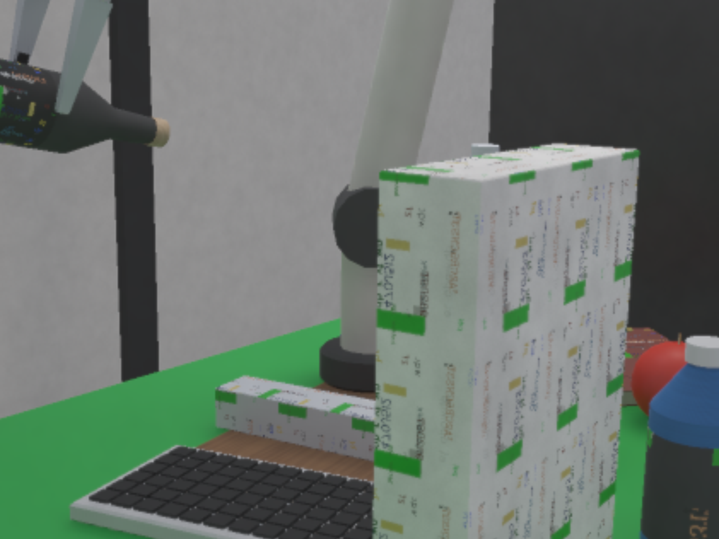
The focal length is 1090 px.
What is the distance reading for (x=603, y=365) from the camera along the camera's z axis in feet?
2.007

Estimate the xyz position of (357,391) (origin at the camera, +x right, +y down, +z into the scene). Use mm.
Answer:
(-2, 120, 1065)

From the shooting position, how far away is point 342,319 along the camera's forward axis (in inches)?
42.91

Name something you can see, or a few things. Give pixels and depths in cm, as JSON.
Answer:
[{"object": "box", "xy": [496, 413], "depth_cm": 50.2}]

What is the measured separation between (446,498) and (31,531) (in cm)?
38.4

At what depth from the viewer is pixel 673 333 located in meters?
1.466

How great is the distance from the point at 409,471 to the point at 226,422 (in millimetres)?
476

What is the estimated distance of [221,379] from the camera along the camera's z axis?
1.107m

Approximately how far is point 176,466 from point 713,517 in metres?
0.396

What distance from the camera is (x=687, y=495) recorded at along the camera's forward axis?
2.265ft

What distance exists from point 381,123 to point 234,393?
0.290 meters

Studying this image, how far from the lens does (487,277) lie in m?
0.477

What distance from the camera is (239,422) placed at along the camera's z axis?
0.952m

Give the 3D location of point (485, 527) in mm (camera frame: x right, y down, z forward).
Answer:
(60, 122, 509)

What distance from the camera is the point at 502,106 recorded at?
5.179 feet
